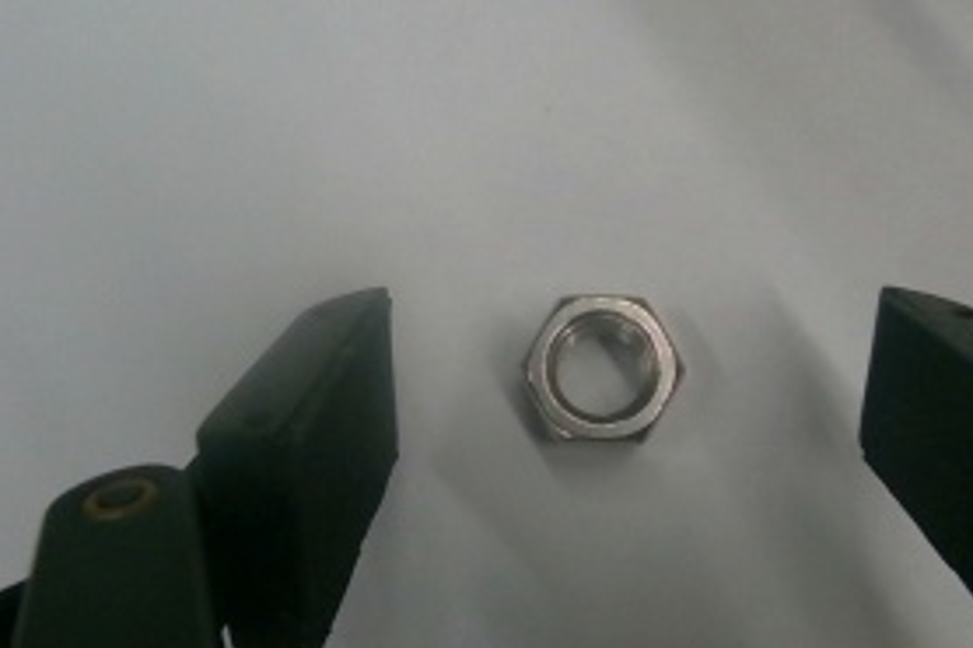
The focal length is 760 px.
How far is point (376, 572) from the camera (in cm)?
11.4
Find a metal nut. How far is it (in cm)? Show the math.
Pixel: (614, 316)
Opposite edges: (526, 367), (680, 367)
Apparent span = 680 - 526 = 154 px
Real span ≈ 2.2 cm
Depth = focal length × real span / apparent span = 760 × 2.2 / 154 = 10.9 cm
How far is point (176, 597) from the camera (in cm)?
5.5
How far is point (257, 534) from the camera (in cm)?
6.6
